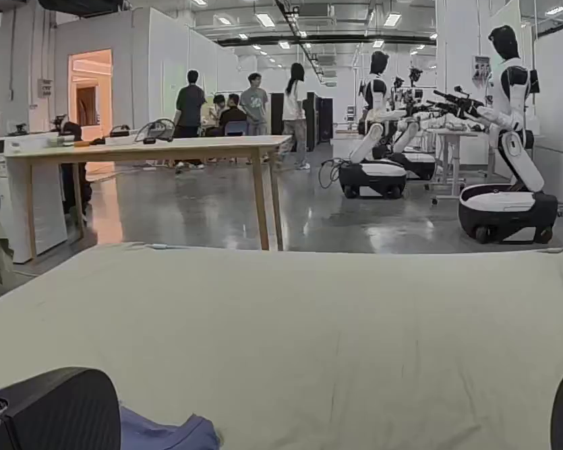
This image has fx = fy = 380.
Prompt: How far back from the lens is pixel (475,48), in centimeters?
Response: 494.8

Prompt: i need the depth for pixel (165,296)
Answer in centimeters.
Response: 91.4

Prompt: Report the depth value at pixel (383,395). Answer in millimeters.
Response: 537

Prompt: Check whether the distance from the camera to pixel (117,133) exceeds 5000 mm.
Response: no

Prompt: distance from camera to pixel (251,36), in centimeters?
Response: 728.7

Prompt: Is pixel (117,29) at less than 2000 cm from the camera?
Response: yes

